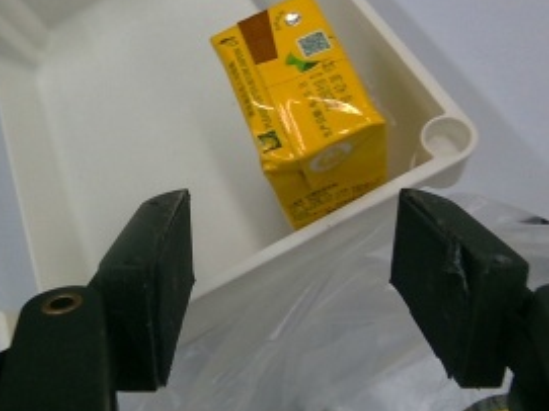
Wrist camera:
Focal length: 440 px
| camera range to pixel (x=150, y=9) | 328 millimeters |
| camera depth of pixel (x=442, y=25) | 269 millimeters |
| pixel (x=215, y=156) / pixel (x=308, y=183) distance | 129 millimeters |
